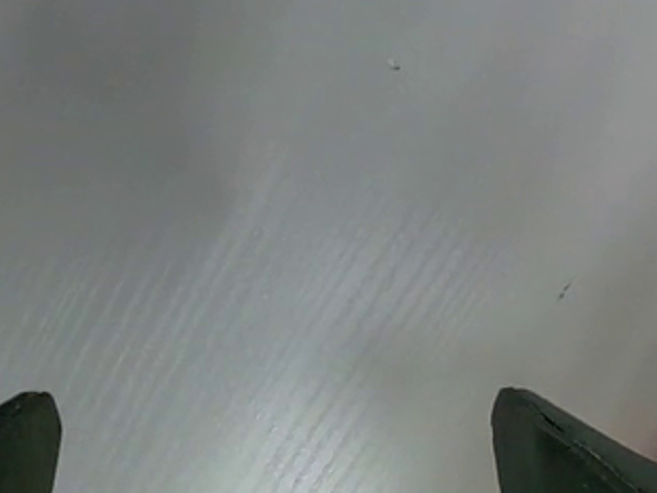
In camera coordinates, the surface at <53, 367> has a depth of 21.8 centimetres.
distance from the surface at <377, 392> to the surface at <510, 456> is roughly 10.7 centimetres
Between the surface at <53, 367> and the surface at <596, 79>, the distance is 17.4 centimetres.
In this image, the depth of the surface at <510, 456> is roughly 13.9 centimetres.
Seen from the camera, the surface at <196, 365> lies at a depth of 22.9 centimetres.
